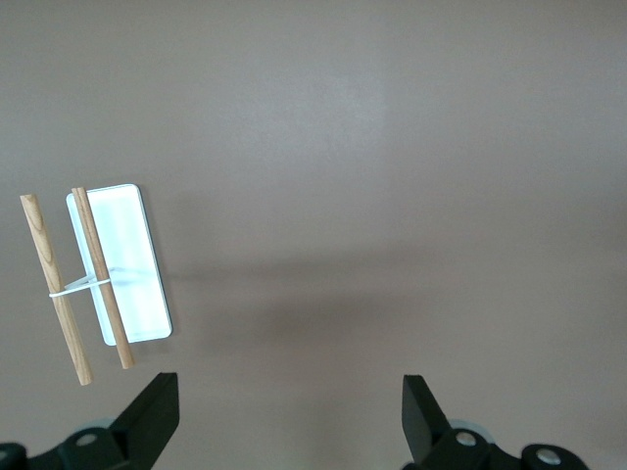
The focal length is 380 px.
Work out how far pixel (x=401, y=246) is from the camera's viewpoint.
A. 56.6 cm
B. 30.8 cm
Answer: A
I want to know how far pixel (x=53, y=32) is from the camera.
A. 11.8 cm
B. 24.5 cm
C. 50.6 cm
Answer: C
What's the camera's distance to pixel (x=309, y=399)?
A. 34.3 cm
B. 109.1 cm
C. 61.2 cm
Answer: C
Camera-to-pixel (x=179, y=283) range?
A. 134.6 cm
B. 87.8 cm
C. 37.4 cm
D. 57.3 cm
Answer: D
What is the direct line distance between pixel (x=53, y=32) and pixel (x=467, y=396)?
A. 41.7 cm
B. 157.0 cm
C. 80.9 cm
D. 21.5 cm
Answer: C
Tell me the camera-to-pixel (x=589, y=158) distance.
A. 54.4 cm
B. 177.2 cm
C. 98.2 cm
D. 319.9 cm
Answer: A
